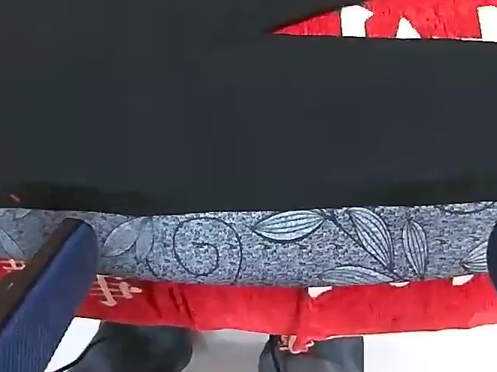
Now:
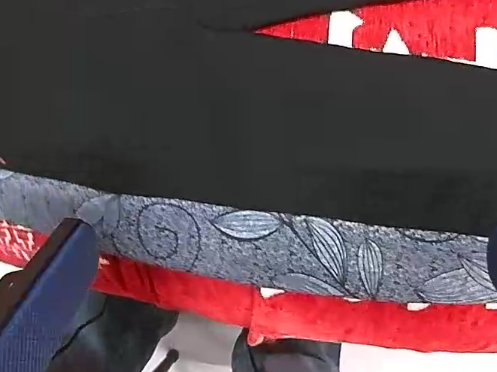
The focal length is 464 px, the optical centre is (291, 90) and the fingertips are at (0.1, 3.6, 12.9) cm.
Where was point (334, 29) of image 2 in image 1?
[347, 23]
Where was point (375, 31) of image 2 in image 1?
[386, 20]
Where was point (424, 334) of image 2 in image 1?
[469, 308]
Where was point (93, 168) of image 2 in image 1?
[118, 193]
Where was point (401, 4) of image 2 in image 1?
out of view
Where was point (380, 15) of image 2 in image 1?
[388, 5]
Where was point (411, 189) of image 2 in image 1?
[433, 173]
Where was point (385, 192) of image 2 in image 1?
[409, 180]
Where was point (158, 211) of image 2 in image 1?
[194, 226]
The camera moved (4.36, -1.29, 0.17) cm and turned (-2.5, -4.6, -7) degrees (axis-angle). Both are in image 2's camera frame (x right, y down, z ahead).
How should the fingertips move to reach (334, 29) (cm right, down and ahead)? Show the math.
Match in image 1: (347, 23)
Lens distortion: small
Corrected for the turn = (347, 23) rotated by (2.5, 4.6, 7) degrees = (395, 11)
Disparity in x = 395 - 334 = 61 px
Pixels from centre = 395 - 291 = 104 px
Depth = (focal length * move right - pixels from centre * move ahead) / disparity = (464 * 4.36 - 104 * 0.17) / 61 = (2023.04 - 17.68) / 61 = 2005.36 / 61 = 32.9 cm
Right of the camera = (x - centre x) * depth / focal length = (334 - 291) * 32.9 / 464 = 3.0 cm
Down from the camera = (y - centre y) * depth / focal length = (29 - 90) * 32.9 / 464 = -4.3 cm
Offset = (right, down, depth) - fingertips = (3.0, -4.3, 32.9) - (0.1, 3.6, 12.9) = (2.9, -7.9, 20.0) cm
Between the fingers? no
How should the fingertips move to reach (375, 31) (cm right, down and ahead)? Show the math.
Match in image 1: (386, 20)
Lens distortion: small
Corrected for the turn = (386, 20) rotated by (2.5, 4.6, 7) degrees = (436, 12)
Disparity in x = 436 - 375 = 61 px
Pixels from centre = 436 - 291 = 145 px
Depth = (focal length * move right - pixels from centre * move ahead) / disparity = (464 * 4.36 - 145 * 0.17) / 61 = (2023.04 - 24.65) / 61 = 1998.39 / 61 = 32.8 cm
Right of the camera = (x - centre x) * depth / focal length = (375 - 291) * 32.8 / 464 = 5.9 cm
Down from the camera = (y - centre y) * depth / focal length = (31 - 90) * 32.8 / 464 = -4.2 cm
Offset = (right, down, depth) - fingertips = (5.9, -4.2, 32.8) - (0.1, 3.6, 12.9) = (5.8, -7.8, 19.9) cm
Between the fingers? no
